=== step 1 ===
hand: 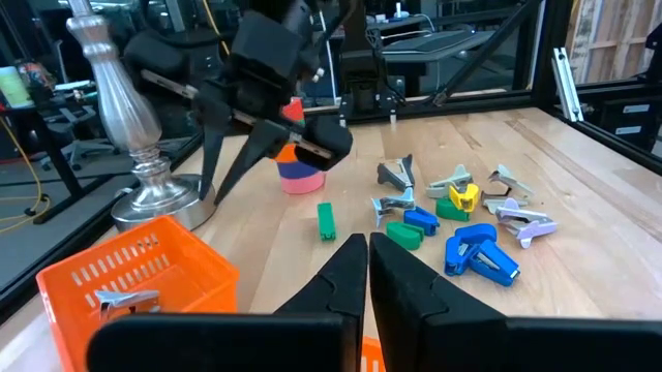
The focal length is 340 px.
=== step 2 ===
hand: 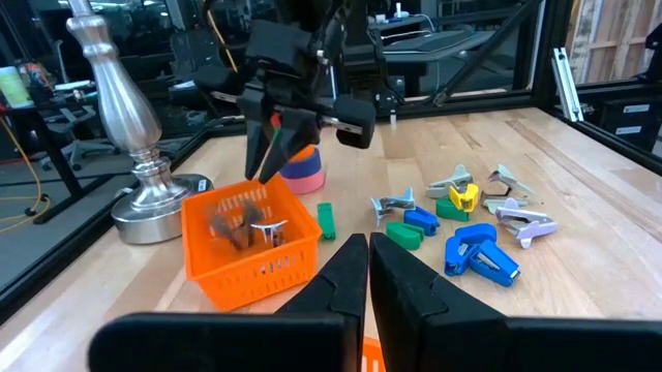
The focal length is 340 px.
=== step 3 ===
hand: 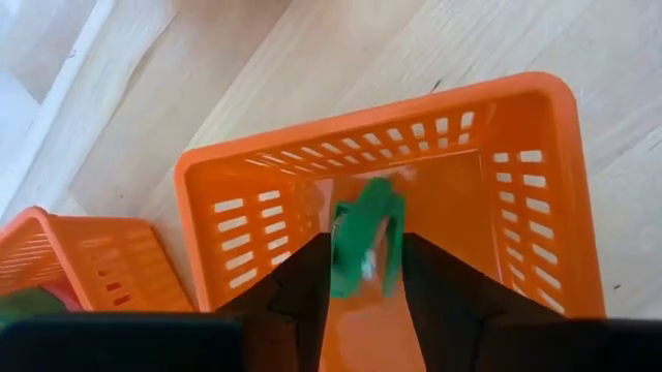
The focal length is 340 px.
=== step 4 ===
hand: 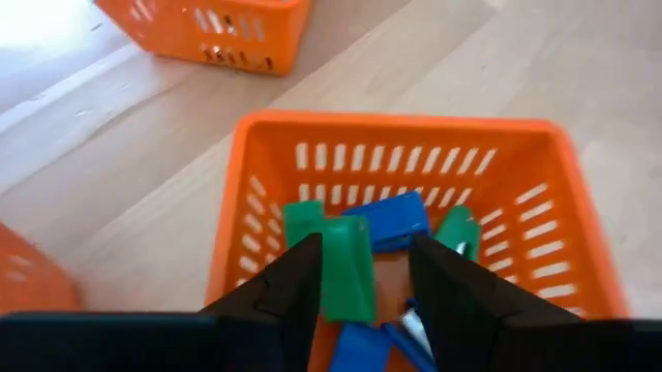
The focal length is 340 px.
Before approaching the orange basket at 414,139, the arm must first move 1.8 cm to the right and 3.1 cm up.
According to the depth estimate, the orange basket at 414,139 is 11.9 cm from the camera.
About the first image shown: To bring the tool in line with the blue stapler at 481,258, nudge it right.
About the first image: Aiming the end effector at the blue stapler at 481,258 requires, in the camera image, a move down.
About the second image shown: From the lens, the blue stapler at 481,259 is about 29.2 cm away.
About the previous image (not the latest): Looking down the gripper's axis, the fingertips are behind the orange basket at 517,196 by 0.6 cm.
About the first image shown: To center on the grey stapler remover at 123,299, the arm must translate left.
